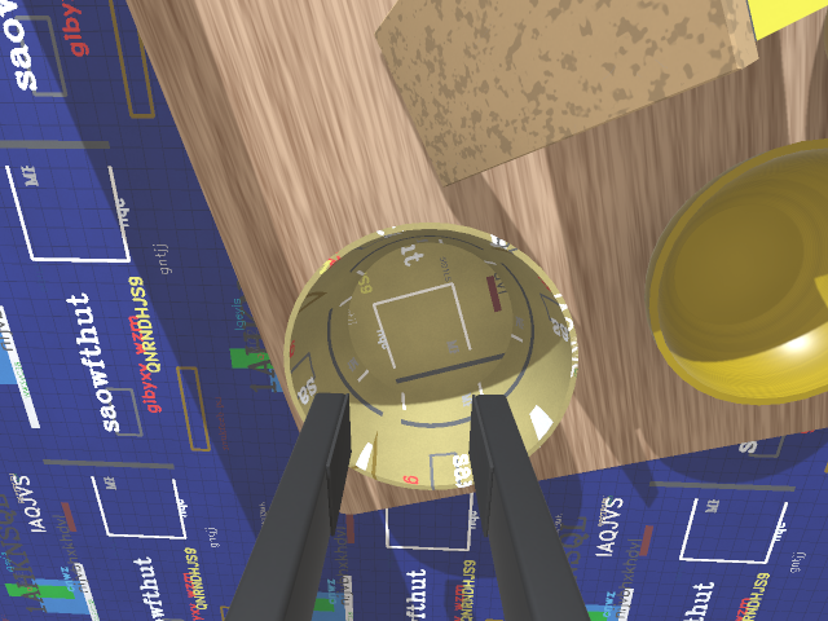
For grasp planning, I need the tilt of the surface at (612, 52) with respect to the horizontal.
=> 57°
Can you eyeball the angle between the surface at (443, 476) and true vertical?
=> 8°
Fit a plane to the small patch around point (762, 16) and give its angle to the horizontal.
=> 0°
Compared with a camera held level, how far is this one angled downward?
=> 71°
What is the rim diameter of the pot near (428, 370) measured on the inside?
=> 97 millimeters
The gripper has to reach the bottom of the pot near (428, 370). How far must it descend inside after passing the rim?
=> 45 millimeters
